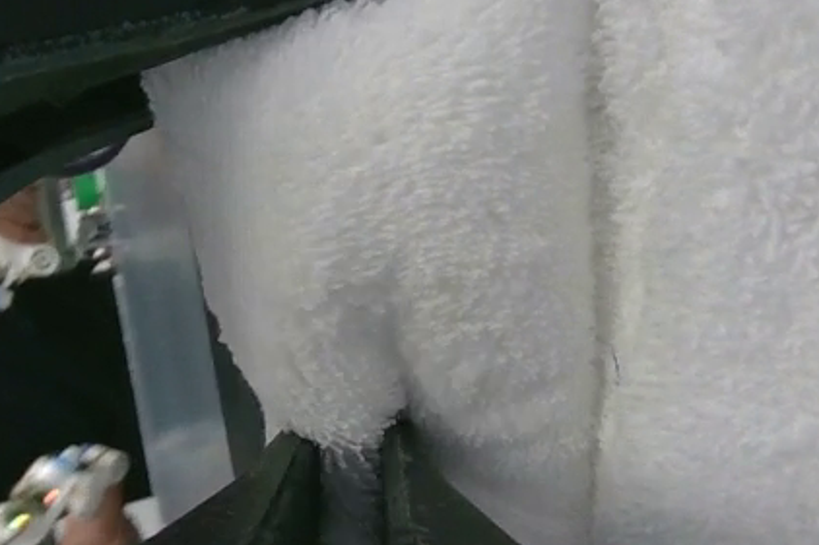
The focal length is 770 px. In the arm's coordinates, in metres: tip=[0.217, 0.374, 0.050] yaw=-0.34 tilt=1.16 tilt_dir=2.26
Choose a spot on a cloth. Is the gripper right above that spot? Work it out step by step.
Cloth: at (614, 200)
Spot straight below the gripper: (520, 392)
Gap right in the image ~ 0.034 m
Gap up in the image ~ 0.049 m
Image right, in the arm's axes = (cos(yaw), sin(yaw)) = (cos(-0.34), sin(-0.34)) = (0.943, -0.333)
Image up, in the arm's axes = (-sin(yaw), cos(yaw)) = (0.333, 0.943)
Move = gap right * image right + gap up * image up = 0.034 * (0.943, -0.333) + 0.049 * (0.333, 0.943) = (0.048, 0.035) m
Target = tip + move = (0.217, 0.374) + (0.048, 0.035) = (0.265, 0.409) m
Length of the move = sqrt(0.048**2 + 0.035**2) = 0.059 m
Lined up (within 0.02 m)? 0.059 >= 0.02, so no
